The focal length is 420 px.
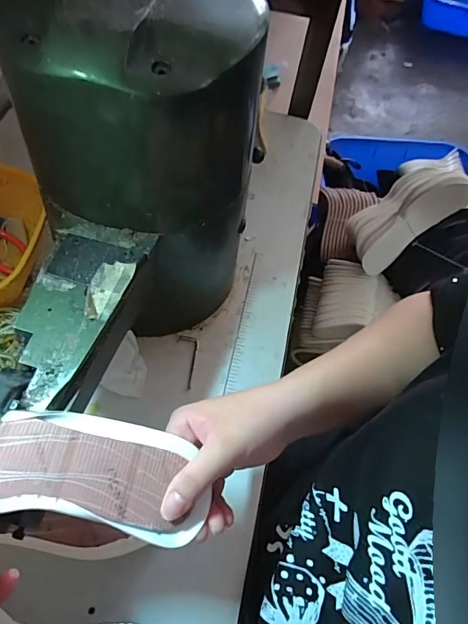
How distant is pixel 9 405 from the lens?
267 millimetres

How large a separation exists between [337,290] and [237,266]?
456 mm

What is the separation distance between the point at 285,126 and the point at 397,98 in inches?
58.68

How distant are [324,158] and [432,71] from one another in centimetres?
92.1

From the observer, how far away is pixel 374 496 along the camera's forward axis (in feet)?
0.840

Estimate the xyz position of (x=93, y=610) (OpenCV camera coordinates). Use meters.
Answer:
(-0.132, 0.281, 0.370)

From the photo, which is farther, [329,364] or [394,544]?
[329,364]

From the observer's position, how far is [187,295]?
534 millimetres

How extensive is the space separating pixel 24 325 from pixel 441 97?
2160 mm

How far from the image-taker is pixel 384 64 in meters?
2.053

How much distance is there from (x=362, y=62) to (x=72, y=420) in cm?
229.0

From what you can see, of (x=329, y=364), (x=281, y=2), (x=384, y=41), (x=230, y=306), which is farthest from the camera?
(x=384, y=41)

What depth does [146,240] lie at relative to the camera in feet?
1.195

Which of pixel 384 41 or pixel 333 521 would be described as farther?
pixel 384 41

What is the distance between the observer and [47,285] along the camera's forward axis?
0.330 m

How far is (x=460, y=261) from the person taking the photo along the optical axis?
927 mm

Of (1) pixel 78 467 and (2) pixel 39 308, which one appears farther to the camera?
(2) pixel 39 308

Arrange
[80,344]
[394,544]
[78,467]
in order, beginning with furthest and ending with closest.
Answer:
[80,344]
[78,467]
[394,544]

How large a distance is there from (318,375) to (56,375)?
0.669ft

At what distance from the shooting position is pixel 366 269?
967 millimetres

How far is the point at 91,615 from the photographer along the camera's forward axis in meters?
0.366

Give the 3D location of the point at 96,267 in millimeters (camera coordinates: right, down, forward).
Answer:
(-115, -36, 343)

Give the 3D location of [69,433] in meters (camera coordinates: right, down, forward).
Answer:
(-0.111, 0.082, 0.271)
